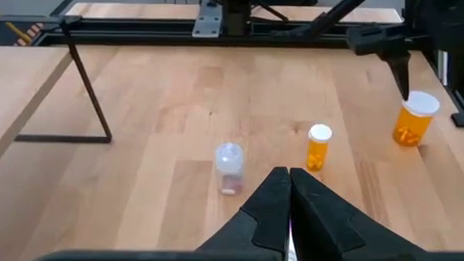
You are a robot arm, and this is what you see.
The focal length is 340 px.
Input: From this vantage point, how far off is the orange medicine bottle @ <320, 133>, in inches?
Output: 16
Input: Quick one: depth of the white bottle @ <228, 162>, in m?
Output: 0.37
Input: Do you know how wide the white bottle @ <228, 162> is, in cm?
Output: 3
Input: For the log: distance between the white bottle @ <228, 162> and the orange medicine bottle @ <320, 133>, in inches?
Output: 4
